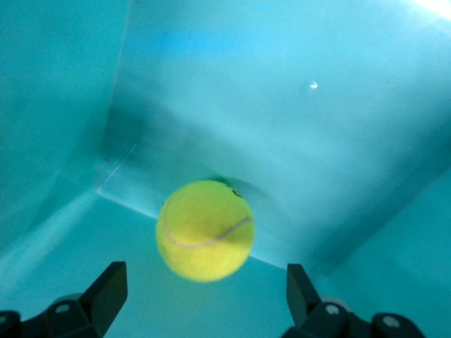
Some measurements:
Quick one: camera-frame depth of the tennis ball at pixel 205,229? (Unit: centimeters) ~16.9 centimeters.
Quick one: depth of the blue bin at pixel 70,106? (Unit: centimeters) ~14.1 centimeters.
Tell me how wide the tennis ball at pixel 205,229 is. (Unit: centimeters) ~6.6 centimeters.
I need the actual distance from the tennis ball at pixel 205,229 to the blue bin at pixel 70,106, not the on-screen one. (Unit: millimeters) ~102 millimeters.
